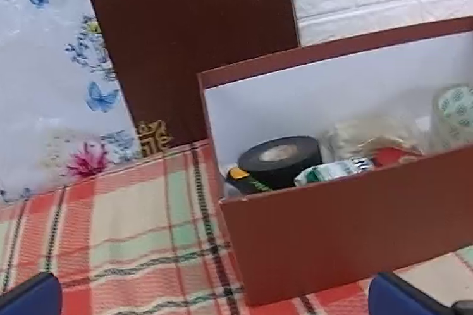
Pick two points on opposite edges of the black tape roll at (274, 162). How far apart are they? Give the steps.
Actual span ≈ 6.7 cm
Edges: (246, 171), (321, 154)
Apparent span = sqrt((321 - 246)^2 + (171 - 154)^2) = 77 px
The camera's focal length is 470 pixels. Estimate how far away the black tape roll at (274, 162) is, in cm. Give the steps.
Depth = focal length * actual span / apparent span = 470 * 6.7 / 77 = 40.9 cm
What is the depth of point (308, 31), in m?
0.54
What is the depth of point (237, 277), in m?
0.36
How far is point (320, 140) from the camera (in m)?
0.46
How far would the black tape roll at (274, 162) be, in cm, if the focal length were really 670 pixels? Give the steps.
Depth = focal length * actual span / apparent span = 670 * 6.7 / 77 = 58.3 cm
